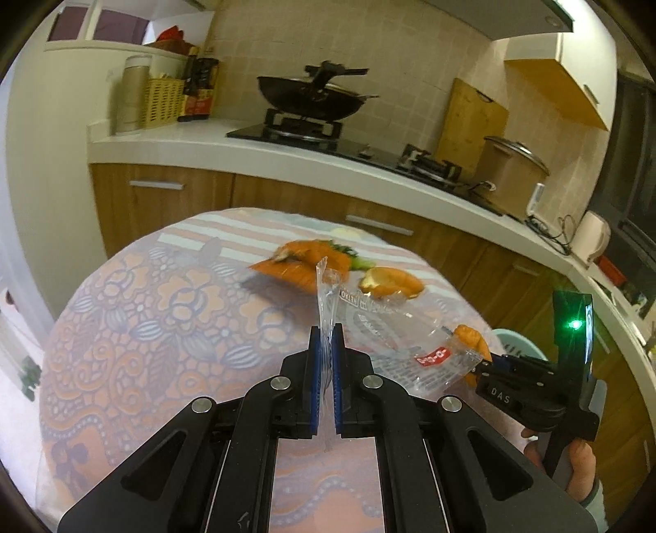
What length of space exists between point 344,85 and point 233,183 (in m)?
0.681

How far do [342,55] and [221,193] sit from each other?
755 mm

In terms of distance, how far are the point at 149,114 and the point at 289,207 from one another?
1.584ft

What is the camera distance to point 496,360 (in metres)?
0.214

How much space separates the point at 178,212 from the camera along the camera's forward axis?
1.521 feet

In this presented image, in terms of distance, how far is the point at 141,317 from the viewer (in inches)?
7.99

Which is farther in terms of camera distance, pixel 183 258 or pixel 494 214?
pixel 494 214

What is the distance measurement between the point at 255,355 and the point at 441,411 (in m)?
0.187

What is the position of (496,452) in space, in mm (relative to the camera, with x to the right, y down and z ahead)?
(45, 48, 43)

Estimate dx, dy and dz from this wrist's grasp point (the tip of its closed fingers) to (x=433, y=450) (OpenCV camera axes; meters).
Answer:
(0.032, 0.020, -0.073)

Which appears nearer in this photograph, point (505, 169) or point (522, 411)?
point (522, 411)

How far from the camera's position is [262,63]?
2.287 ft

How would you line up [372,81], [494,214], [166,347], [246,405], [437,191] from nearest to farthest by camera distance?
1. [246,405]
2. [166,347]
3. [437,191]
4. [494,214]
5. [372,81]

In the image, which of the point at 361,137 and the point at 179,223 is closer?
the point at 179,223

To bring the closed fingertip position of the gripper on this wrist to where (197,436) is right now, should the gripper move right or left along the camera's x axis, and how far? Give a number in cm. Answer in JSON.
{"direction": "left", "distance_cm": 3.5}

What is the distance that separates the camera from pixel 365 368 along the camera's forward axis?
0.290 feet

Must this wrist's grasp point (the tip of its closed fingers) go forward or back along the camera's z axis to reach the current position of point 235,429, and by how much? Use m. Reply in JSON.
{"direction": "back", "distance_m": 0.076}

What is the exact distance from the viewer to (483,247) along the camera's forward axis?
1.775ft

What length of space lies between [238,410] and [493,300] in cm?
80.9

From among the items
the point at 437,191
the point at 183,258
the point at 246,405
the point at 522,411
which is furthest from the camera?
the point at 437,191

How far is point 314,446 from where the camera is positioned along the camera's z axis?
165 mm

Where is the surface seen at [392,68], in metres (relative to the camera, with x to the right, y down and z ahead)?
(0.253, -0.790, 0.722)

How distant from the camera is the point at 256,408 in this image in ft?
0.210

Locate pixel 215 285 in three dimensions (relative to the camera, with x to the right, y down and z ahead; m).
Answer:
(-0.127, 0.016, 0.267)

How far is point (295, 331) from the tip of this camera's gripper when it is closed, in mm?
128

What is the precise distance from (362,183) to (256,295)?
0.945 feet

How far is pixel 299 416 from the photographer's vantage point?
0.218 ft
